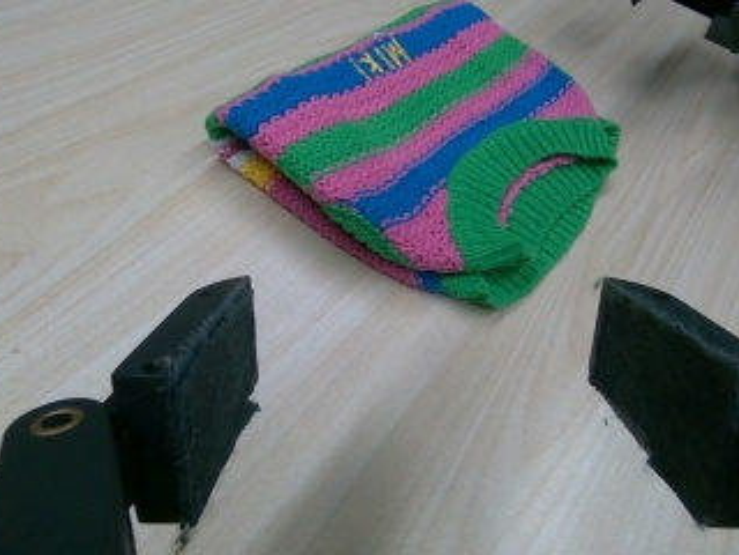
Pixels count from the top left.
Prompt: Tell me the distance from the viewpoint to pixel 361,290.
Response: 7 inches

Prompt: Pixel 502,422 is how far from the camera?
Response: 6 inches

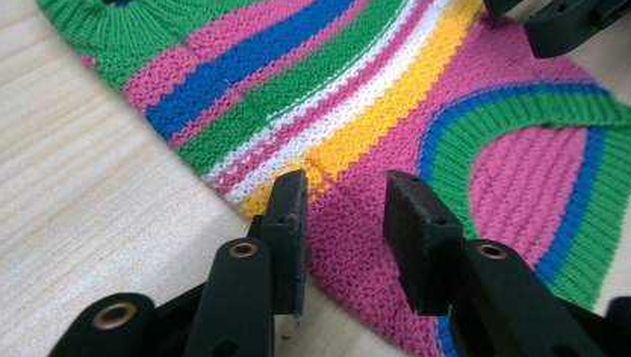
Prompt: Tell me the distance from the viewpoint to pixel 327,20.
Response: 6 inches

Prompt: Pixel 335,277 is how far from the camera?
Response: 4 inches

